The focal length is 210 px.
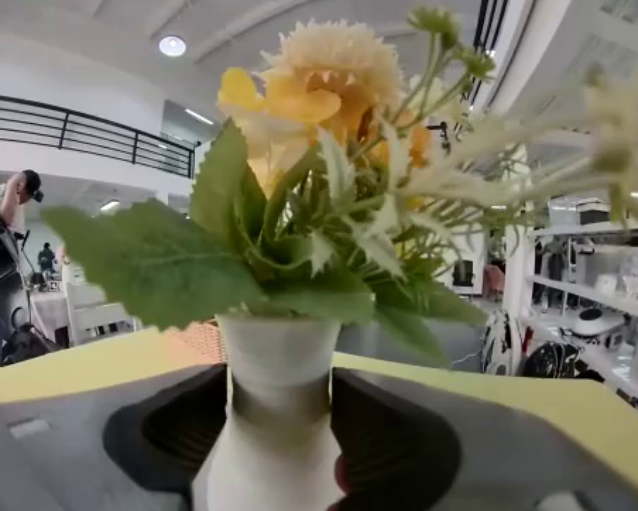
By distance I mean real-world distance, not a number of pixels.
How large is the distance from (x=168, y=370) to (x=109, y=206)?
6113 millimetres

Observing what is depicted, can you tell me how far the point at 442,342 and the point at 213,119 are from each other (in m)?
6.558

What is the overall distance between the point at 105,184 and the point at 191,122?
2826 mm

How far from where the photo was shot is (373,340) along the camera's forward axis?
218.5 centimetres

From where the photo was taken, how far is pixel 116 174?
9.028 ft

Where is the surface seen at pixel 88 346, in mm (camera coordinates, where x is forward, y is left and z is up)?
(344, 618, -252)

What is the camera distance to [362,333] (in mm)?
2383

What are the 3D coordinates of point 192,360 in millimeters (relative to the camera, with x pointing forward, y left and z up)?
(402, 284, -246)

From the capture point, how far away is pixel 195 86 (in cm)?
401.0

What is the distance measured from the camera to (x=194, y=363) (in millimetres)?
391

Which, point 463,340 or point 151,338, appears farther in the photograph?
point 463,340

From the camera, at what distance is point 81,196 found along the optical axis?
280.5 cm

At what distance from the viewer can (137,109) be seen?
9.731 feet

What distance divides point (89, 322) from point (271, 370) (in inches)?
48.93

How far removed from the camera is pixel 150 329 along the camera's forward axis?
1.721ft

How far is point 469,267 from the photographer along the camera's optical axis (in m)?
4.720

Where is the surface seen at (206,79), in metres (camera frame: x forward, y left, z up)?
(4.213, 2.702, 4.723)

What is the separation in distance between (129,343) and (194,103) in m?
6.029

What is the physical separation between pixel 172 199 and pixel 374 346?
4928 mm
